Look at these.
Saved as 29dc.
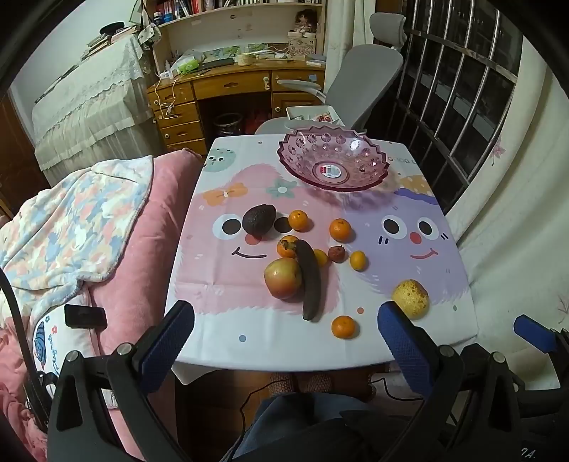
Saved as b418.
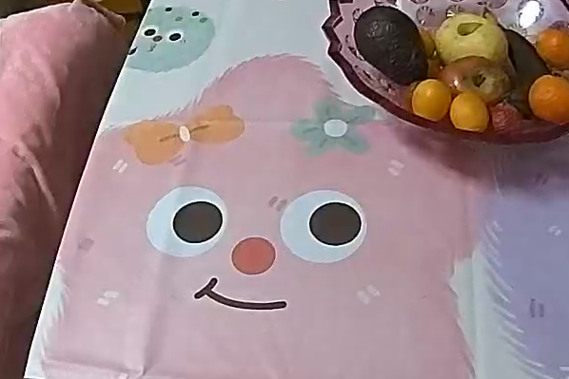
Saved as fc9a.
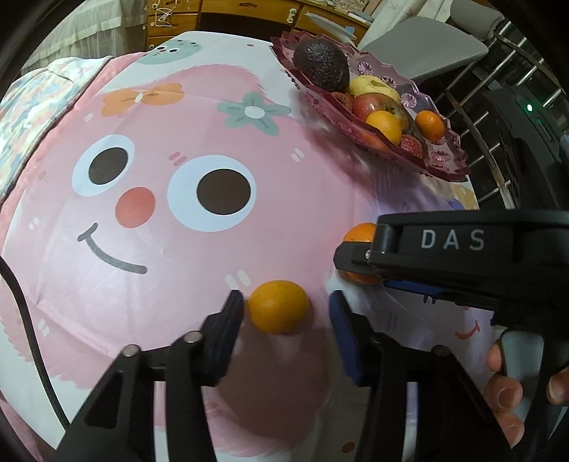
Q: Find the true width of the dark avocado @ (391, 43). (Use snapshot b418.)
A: 0.077 metres
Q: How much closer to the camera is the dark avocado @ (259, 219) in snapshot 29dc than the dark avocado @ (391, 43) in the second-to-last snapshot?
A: 0.074 metres
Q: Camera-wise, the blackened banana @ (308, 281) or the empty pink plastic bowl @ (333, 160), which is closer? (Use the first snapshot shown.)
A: The blackened banana
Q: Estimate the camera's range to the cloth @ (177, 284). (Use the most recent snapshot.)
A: 0.126 metres
